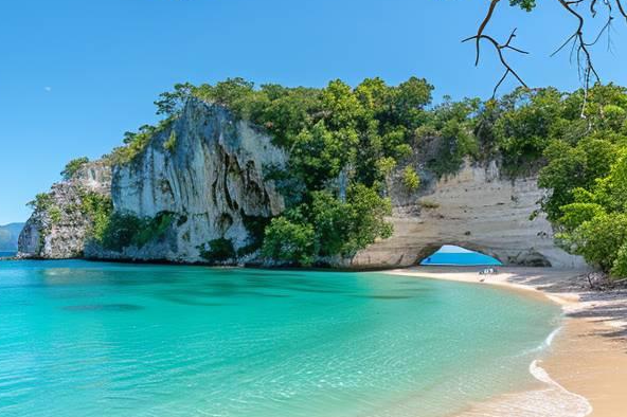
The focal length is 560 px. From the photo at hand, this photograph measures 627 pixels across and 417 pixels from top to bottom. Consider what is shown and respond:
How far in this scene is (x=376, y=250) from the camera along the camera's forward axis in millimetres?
44373

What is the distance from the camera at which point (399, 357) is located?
12572mm

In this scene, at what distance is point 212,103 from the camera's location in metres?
45.9

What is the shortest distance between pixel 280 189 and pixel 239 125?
232 inches

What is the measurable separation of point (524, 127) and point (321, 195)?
543 inches

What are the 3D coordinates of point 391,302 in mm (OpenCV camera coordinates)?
(2987, 4078, 23960)

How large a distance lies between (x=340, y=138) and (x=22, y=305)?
26.9 meters

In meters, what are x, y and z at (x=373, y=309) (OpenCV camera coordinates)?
(2.04, 3.96, 21.54)

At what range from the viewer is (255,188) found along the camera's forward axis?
46021 millimetres

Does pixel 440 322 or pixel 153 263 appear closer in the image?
pixel 440 322

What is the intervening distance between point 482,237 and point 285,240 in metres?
14.0

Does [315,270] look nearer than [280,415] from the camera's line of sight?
No

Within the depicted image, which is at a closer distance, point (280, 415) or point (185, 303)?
point (280, 415)

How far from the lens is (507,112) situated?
42.0 m

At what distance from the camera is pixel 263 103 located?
1714 inches

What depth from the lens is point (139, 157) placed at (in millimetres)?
53306

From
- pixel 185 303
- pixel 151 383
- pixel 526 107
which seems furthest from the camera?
pixel 526 107

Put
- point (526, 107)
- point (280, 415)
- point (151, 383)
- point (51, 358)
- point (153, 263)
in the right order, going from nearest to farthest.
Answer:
point (280, 415) < point (151, 383) < point (51, 358) < point (526, 107) < point (153, 263)

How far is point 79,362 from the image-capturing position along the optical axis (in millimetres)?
11786

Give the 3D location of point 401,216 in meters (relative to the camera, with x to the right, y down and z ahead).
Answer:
(6.09, 0.98, 44.49)

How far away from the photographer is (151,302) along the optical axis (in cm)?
2363

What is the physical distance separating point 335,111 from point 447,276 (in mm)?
15448

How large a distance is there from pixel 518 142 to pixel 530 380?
33143 millimetres
